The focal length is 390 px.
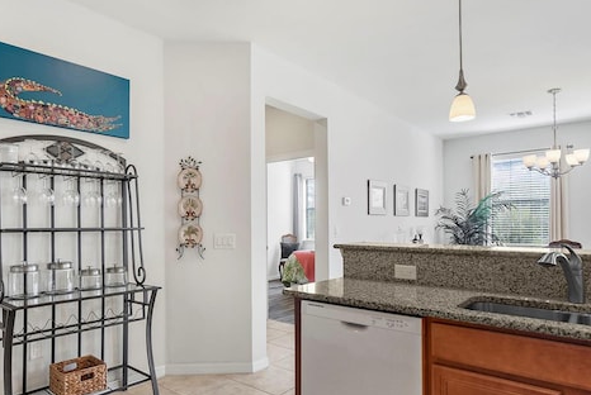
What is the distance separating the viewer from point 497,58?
387cm

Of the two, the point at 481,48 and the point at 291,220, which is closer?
the point at 481,48

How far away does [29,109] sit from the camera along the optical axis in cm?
233

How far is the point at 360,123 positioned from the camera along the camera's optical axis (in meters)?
4.98

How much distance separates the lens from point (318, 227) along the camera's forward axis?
429 cm

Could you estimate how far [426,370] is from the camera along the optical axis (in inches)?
60.3

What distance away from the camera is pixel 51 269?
224 centimetres

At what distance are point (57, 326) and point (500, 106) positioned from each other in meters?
5.64

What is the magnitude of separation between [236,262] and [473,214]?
4581 mm

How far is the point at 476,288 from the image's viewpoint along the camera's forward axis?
6.41 ft

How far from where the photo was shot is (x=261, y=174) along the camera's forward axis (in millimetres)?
3306

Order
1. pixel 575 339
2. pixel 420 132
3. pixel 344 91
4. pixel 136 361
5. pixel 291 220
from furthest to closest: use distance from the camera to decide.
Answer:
pixel 291 220
pixel 420 132
pixel 344 91
pixel 136 361
pixel 575 339

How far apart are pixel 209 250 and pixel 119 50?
164cm

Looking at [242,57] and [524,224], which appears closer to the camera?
[242,57]

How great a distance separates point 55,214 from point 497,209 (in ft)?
22.2

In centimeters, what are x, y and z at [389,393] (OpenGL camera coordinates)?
(39, -81, -159)

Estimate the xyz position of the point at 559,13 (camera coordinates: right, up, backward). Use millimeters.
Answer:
(1884, 1311, -3070)

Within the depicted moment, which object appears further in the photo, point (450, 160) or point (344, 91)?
point (450, 160)

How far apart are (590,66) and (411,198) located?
2754 millimetres

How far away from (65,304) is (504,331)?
97.7 inches

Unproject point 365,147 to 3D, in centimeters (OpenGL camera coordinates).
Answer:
(87, 62, -508)

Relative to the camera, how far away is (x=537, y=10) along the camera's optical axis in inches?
119

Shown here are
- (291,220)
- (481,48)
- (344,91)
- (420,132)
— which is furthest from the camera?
(291,220)
